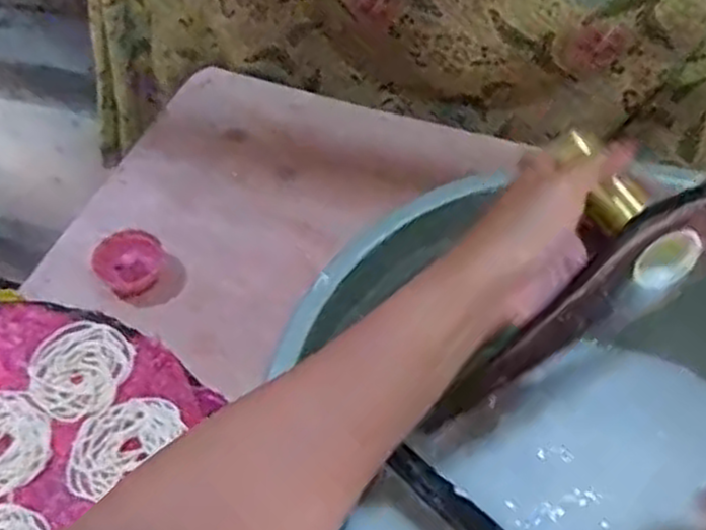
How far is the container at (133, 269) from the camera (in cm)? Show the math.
Endpoints: (90, 262), (167, 262)
Real size ≈ 6.8 cm
Size in pixels = 167 - 90 = 77 px
Focal length ≈ 810 px
Distance from the camera = focal length · real size / size in pixels = 810 · 6.8 / 77 = 71.5 cm
